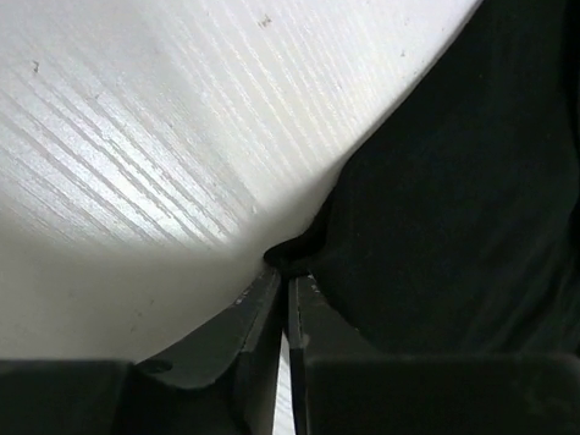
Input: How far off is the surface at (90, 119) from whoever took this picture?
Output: 0.108 metres
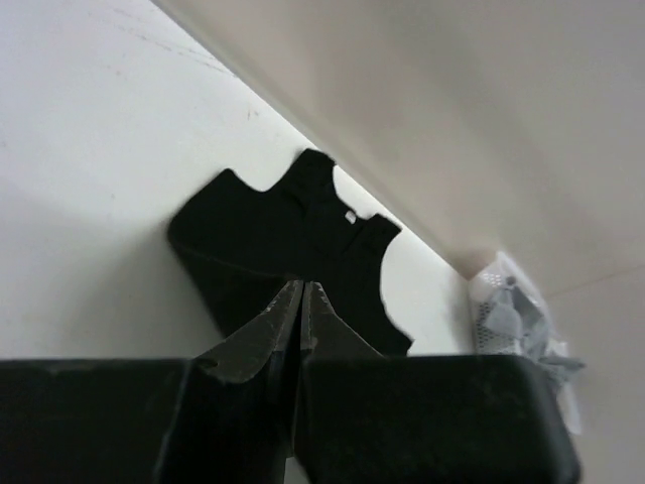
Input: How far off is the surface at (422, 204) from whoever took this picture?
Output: 0.842 metres
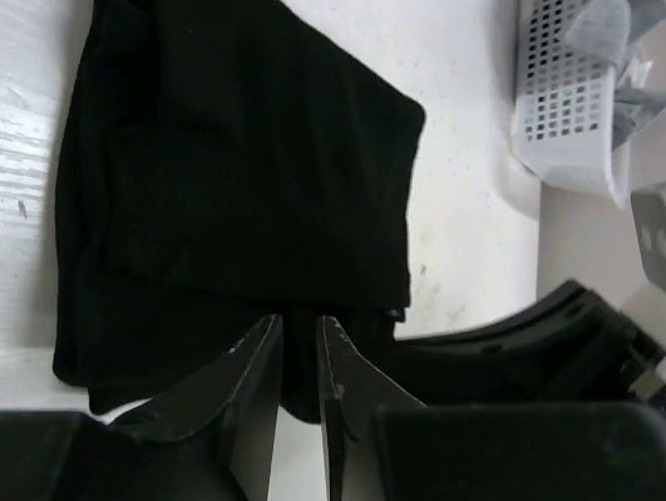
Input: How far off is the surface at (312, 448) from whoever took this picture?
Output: 0.283 metres
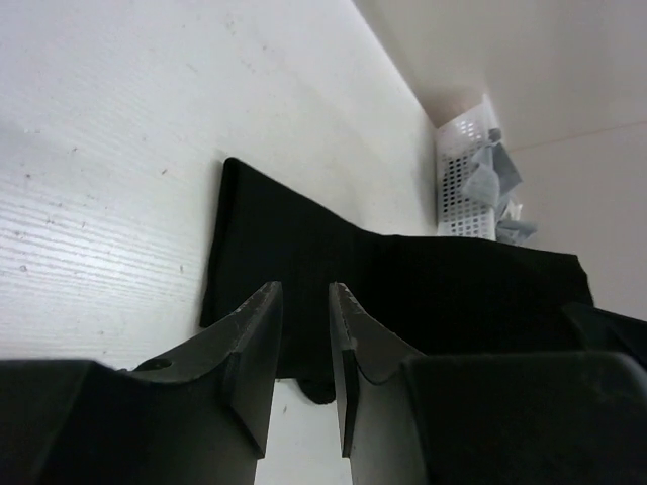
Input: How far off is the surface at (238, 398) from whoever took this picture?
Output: 0.078 metres
